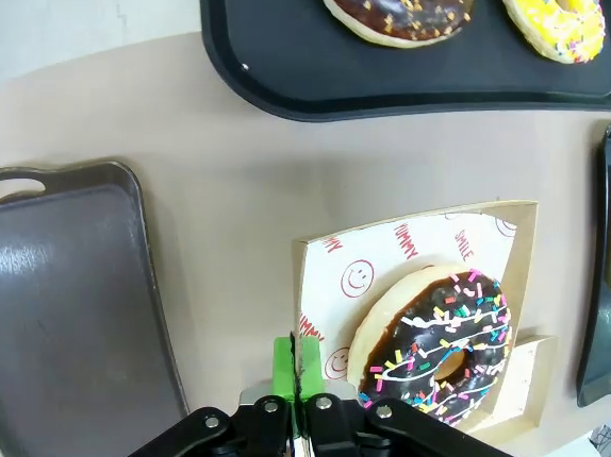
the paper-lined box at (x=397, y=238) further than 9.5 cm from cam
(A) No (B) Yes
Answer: (B)
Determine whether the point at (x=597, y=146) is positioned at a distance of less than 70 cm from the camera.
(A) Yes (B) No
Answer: (A)
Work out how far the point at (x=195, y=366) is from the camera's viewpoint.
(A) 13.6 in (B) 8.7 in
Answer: (A)
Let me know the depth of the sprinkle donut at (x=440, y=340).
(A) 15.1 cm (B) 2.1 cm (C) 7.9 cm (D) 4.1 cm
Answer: (A)
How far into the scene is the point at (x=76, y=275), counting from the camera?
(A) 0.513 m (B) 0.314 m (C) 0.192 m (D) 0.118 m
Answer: (B)
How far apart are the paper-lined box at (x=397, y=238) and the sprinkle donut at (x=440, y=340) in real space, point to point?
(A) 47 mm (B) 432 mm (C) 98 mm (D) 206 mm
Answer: (A)
